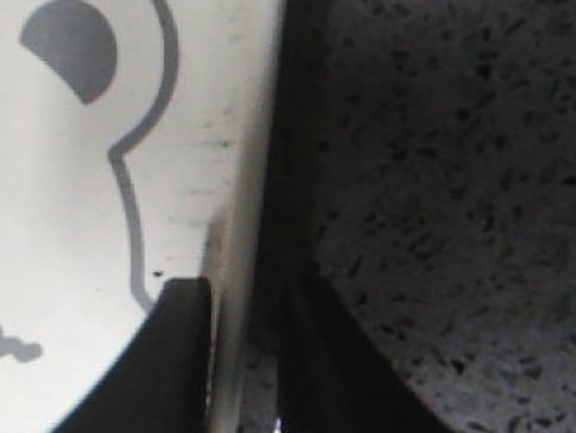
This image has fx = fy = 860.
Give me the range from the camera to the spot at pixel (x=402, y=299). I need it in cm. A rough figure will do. Roughly 13 centimetres.
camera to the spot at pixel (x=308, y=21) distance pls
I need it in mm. Somewhere near 122 millimetres.
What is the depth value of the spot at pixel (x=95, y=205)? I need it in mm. Somewhere near 133 millimetres.
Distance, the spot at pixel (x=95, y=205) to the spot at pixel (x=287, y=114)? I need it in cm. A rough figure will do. Approximately 3 centimetres.
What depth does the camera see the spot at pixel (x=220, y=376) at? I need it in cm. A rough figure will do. The depth is 12 centimetres.
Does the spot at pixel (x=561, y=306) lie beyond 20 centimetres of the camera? No.
